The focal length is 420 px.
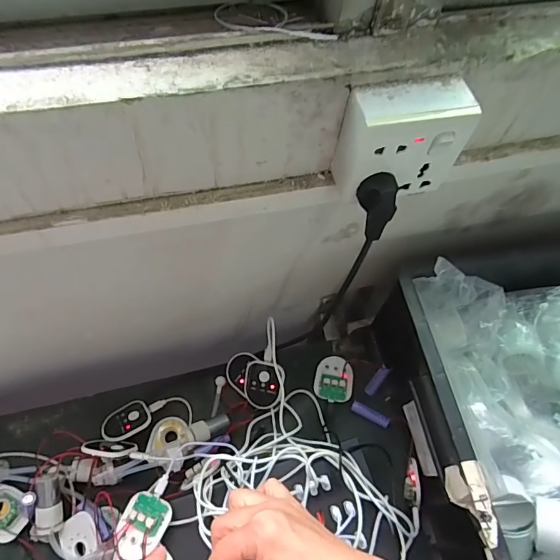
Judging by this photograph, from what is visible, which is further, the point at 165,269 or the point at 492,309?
the point at 492,309

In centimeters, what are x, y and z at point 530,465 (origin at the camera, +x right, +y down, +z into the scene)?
(25.3, 18.7, 42.9)

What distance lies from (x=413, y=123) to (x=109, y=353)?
51.5 centimetres

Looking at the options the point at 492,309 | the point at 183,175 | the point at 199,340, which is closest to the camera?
the point at 183,175

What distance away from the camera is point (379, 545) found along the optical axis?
427 millimetres

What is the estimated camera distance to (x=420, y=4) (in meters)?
0.31

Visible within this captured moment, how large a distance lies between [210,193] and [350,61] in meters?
0.15

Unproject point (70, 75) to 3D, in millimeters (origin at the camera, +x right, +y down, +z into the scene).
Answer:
(-134, -130, 272)

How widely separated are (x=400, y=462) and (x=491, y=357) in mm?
171

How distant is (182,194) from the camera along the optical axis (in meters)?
0.36

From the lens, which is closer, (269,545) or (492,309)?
(269,545)

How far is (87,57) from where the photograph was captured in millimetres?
277

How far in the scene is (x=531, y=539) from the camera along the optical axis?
1.344 ft

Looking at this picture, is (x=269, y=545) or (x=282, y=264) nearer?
(x=269, y=545)

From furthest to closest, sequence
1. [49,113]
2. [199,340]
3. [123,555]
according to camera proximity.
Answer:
[199,340] > [123,555] > [49,113]

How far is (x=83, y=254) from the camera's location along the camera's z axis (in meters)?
0.40

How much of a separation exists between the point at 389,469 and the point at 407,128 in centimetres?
37.7

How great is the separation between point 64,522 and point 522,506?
490 millimetres

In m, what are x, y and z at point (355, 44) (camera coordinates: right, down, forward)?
(0.055, -0.170, 0.311)

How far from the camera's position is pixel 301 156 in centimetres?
35.8

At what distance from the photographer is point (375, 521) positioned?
17.05 inches

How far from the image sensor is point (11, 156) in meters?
0.28

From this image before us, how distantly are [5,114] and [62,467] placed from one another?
1.364 feet
